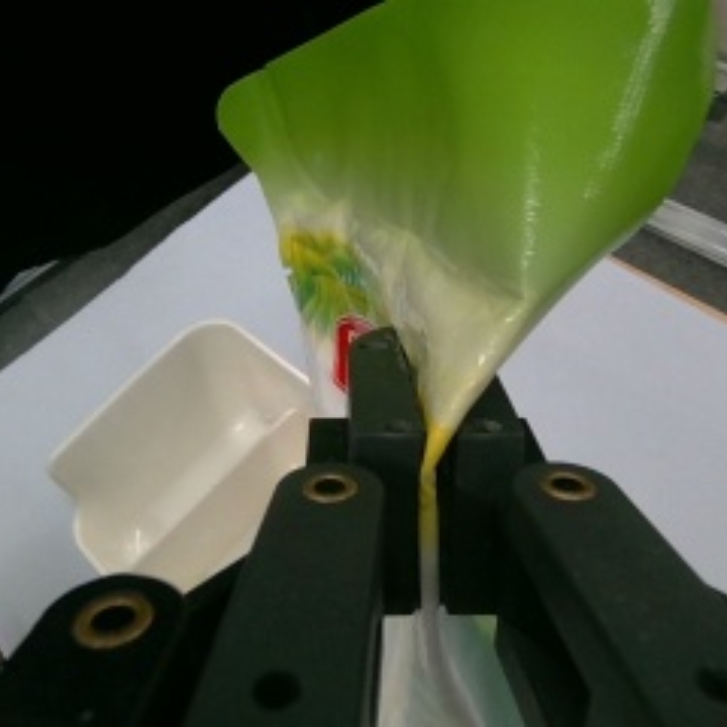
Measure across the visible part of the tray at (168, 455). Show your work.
Real size ≈ 14.8 cm
Edges: (90, 562), (287, 365)
Size in pixels = √((287 - 90)² + (562 - 365)²) = 279 px
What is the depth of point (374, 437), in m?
0.08
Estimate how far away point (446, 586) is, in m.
0.08
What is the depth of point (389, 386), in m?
0.09
